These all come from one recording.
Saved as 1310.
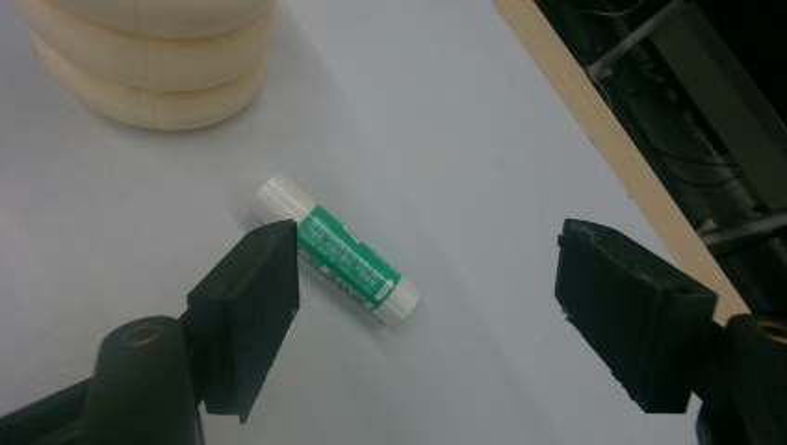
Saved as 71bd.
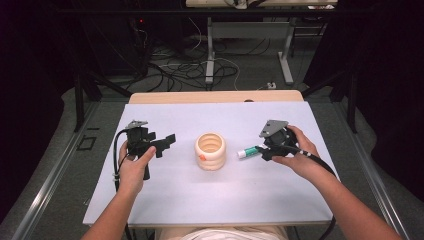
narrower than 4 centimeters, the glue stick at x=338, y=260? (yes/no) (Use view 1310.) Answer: Yes.
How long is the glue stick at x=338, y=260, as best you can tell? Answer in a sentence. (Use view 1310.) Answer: In the real world, the longest dimension of the glue stick at x=338, y=260 is about 9.5 centimeters.
